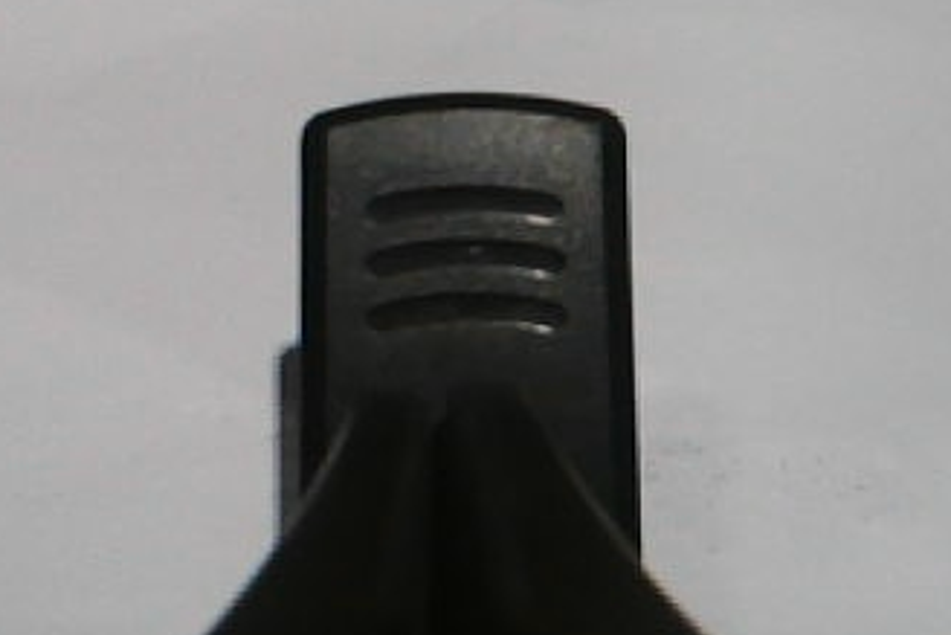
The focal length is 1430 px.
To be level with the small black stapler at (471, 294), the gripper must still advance 1.3 cm.
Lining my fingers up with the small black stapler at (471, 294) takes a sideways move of 0.3 cm to the right.
